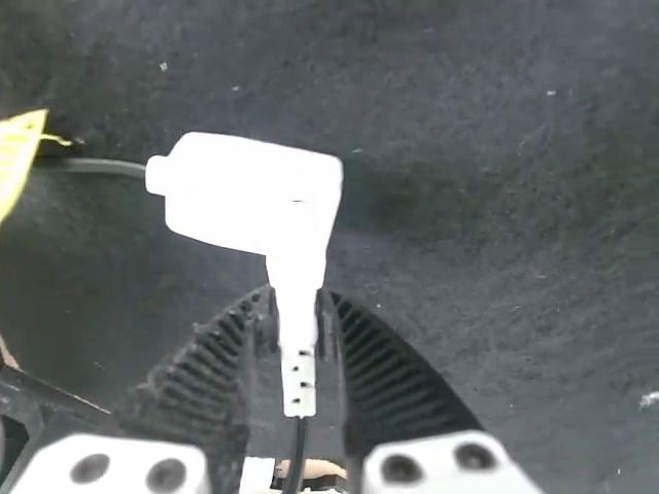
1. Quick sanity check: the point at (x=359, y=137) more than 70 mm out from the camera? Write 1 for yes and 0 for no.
1
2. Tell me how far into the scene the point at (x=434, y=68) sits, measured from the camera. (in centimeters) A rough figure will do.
Roughly 12 cm from the viewpoint.
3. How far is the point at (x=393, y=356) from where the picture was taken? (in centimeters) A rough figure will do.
Maybe 10 cm.
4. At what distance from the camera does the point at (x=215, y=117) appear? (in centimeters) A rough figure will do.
14 cm or so.
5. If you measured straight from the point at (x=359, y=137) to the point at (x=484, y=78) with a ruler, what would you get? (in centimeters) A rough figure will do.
Looks like 4 cm.
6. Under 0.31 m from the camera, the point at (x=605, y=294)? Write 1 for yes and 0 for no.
1
